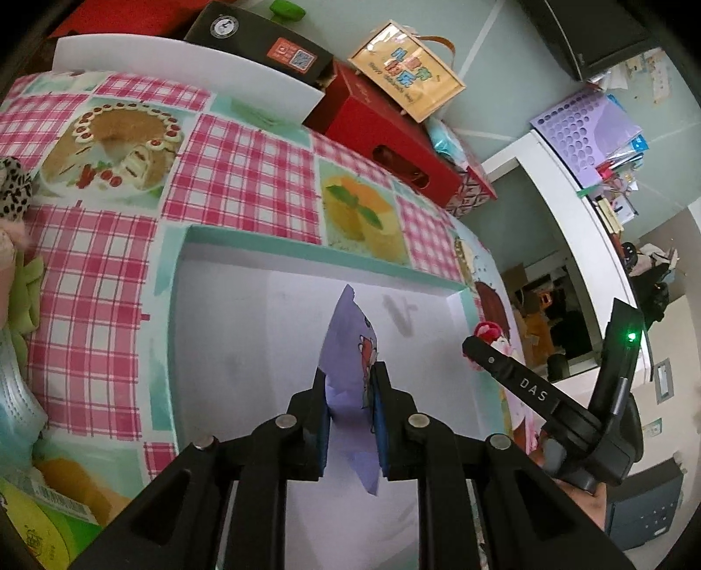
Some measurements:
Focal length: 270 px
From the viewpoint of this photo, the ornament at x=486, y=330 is 214 mm away.
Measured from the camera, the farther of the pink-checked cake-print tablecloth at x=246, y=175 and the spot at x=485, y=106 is the spot at x=485, y=106.
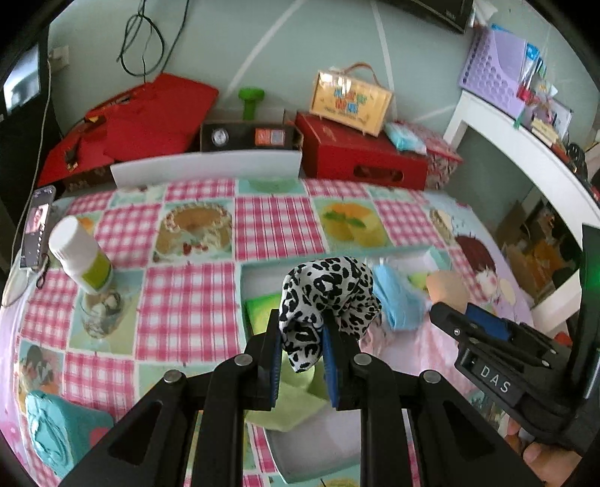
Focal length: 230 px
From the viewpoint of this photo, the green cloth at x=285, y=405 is 152 mm away.
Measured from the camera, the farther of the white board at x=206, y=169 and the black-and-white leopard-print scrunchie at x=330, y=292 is the white board.
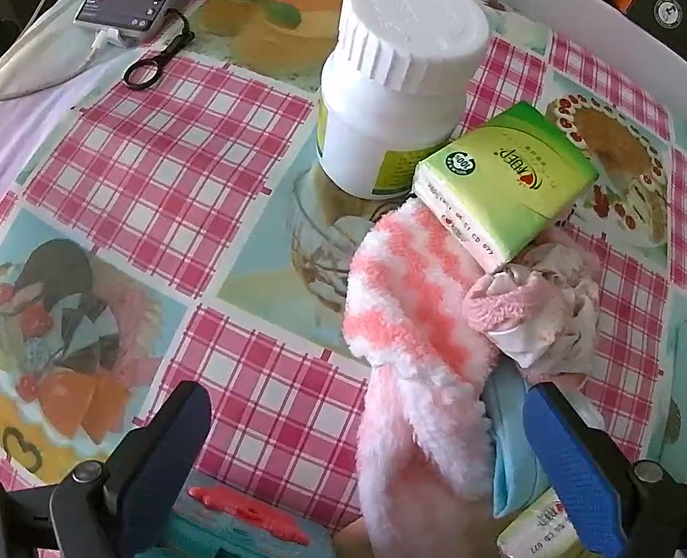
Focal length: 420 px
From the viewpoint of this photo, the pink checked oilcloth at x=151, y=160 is 190 mm away.
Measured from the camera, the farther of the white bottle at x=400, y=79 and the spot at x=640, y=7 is the spot at x=640, y=7.
